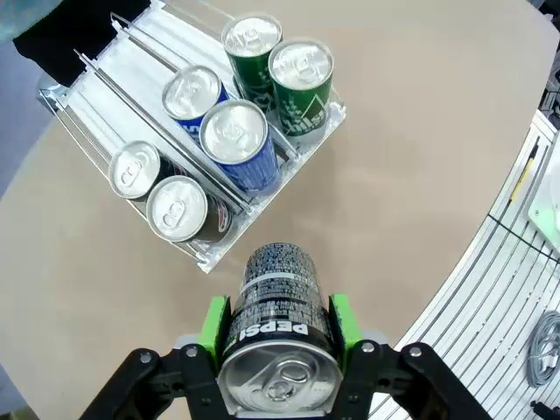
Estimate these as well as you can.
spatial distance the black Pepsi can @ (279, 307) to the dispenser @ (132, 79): 41.9 centimeters
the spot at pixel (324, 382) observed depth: 10.3 centimeters
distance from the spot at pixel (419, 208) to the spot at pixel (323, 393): 29.5 centimeters
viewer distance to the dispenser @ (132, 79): 39.6 centimeters
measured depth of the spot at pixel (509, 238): 46.2 centimeters
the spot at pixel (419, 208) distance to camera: 34.9 centimeters
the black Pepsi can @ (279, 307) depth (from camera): 12.0 centimeters
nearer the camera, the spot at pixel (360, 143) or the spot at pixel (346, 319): the spot at pixel (346, 319)
